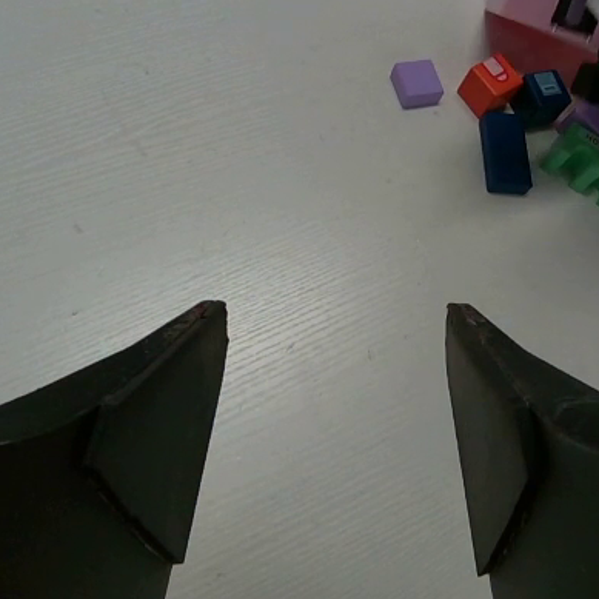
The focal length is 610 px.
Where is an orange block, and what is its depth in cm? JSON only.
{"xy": [491, 83], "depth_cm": 43.0}
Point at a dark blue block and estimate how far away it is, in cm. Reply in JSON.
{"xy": [501, 130], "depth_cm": 43.6}
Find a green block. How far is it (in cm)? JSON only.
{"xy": [579, 157], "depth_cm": 43.7}
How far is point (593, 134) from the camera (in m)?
0.43
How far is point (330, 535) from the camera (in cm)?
32.8
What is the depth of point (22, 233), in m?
0.35
